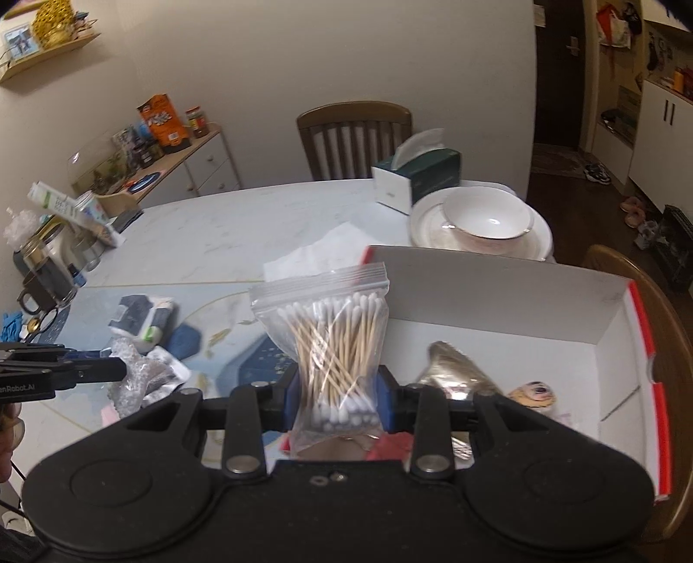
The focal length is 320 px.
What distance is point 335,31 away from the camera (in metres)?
0.860

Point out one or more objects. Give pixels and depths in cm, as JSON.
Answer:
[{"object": "open red box", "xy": [498, 286], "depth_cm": 29.1}, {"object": "round printed packet", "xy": [533, 392], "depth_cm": 24.3}, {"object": "foil packet", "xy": [455, 368], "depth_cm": 27.9}]

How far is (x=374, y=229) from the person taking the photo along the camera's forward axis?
1.672ft

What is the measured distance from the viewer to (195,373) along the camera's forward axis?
1.232 ft

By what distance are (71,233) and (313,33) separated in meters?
1.020

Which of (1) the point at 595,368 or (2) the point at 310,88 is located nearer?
(1) the point at 595,368

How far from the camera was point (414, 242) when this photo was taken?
39.9 cm

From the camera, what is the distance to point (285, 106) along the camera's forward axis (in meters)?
1.109

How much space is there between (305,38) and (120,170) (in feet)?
2.753

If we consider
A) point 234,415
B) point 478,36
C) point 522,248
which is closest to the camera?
point 234,415

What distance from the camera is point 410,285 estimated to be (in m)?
0.330

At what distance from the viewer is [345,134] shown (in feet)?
3.794

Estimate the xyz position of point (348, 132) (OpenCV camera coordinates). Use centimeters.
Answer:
(3.7, -64.2, 114.9)

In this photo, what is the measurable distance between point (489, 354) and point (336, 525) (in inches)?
12.82

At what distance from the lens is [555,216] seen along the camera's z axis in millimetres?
1601

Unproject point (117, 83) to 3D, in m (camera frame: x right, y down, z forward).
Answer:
(-0.944, -0.906, 0.900)

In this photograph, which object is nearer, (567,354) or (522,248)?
(567,354)

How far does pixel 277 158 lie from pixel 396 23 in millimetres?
758
